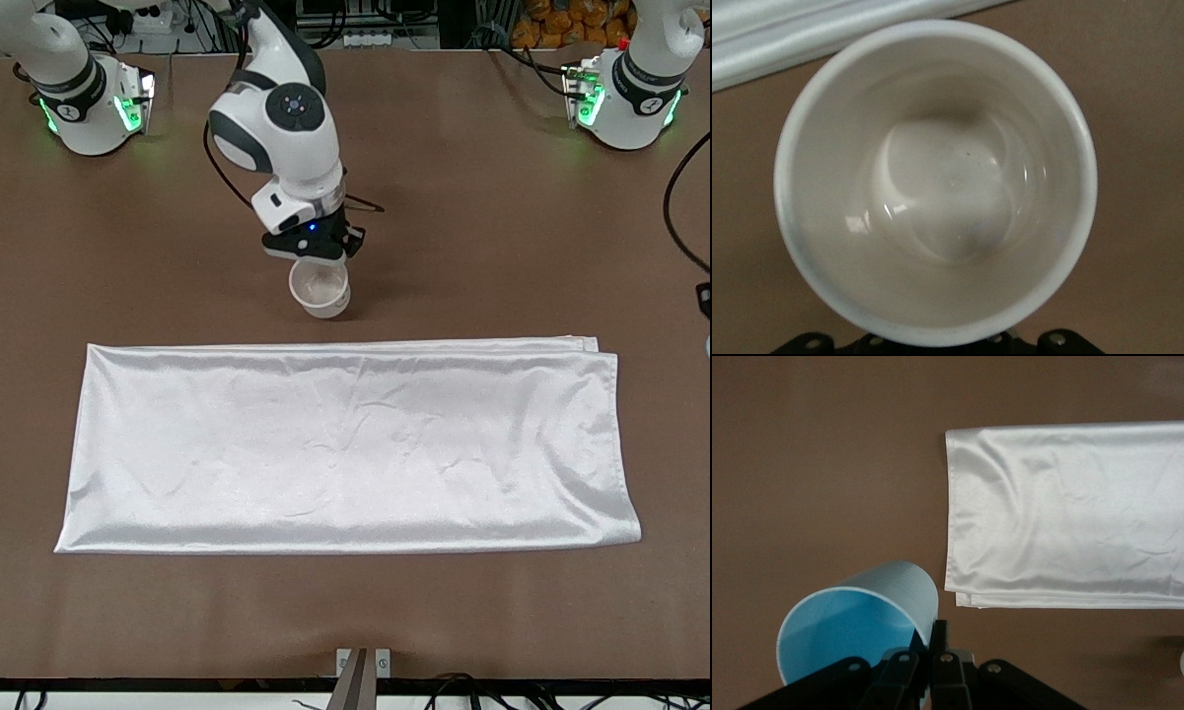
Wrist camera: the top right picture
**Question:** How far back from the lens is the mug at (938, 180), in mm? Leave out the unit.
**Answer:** 187

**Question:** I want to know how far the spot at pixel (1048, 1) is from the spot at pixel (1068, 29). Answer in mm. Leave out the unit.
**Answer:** 20

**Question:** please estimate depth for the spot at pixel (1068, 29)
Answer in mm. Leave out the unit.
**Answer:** 208

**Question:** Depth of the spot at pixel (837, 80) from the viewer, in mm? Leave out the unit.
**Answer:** 129

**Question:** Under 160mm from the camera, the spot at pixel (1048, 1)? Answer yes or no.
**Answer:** no

